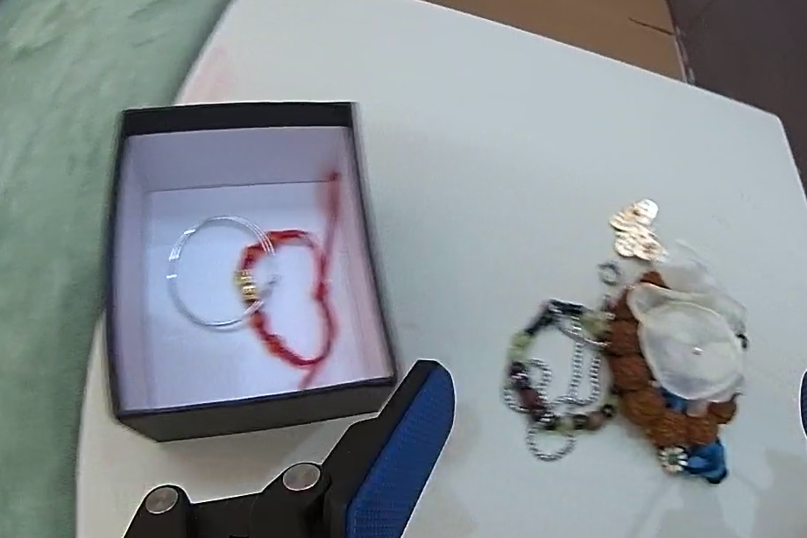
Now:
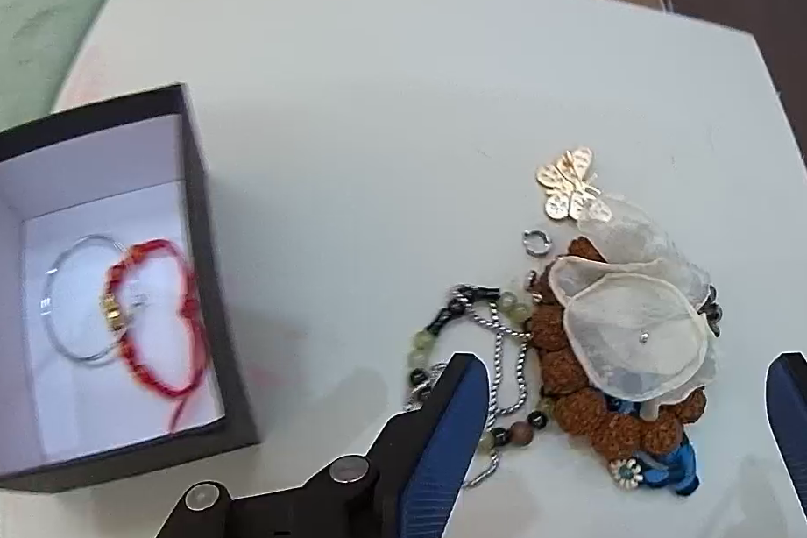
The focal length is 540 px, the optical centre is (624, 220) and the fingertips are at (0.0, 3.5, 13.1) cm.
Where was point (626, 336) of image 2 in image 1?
[683, 348]
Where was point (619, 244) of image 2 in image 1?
[678, 278]
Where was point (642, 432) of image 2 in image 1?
[689, 425]
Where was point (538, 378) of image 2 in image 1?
[608, 378]
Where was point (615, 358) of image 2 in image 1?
[674, 365]
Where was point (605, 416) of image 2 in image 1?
[662, 410]
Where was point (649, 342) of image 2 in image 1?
[700, 355]
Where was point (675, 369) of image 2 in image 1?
[718, 378]
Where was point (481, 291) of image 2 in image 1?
[568, 306]
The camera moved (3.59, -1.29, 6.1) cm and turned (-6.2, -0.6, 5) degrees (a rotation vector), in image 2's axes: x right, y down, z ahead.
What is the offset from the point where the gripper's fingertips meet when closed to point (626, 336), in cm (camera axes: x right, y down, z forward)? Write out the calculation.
Same point in image 1: (683, 348)
Lens distortion: small
Corrected for the turn = (683, 348) rotated by (6.2, 0.6, -5) degrees = (696, 282)
Parallax in x = 696 - 626 = 70 px
Pixels from centre = 696 - 624 = 72 px
Depth = (focal length * move right - pixels from centre * move ahead) / parallax = (540 * 3.59 - 72 * 6.1) / 70 = (1938.6 - 439.2) / 70 = 1499.4 / 70 = 21.4 cm
Right of the camera = (x - centre x) * depth / focal length = (626 - 624) * 21.4 / 540 = 0.1 cm
Down from the camera = (y - centre y) * depth / focal length = (336 - 220) * 21.4 / 540 = 4.6 cm
Offset = (right, down, depth) - fingertips = (0.1, 4.6, 21.4) - (0.0, 3.5, 13.1) = (0.1, 1.1, 8.3) cm
Between the fingers? no
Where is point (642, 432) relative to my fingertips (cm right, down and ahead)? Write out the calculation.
Same point in image 1: (689, 425)
Lens distortion: small
Corrected for the turn = (689, 425) rotated by (6.2, 0.6, -5) degrees = (707, 354)
Parallax in y = 354 - 432 = -78 px
Pixels from centre = 354 - 220 = 134 px
Depth = (focal length * move down - pixels from centre * move ahead) / parallax = (540 * (-1.29) - 134 * 6.1) / (-78) = (-696.6 - 817.4) / (-78) = -1514 / (-78) = 19.4 cm
Right of the camera ~ 0.7 cm
Down from the camera ~ 8.1 cm
Offset = (right, down, depth) - fingertips = (0.7, 8.1, 19.4) - (0.0, 3.5, 13.1) = (0.7, 4.6, 6.3) cm
Between the fingers? no
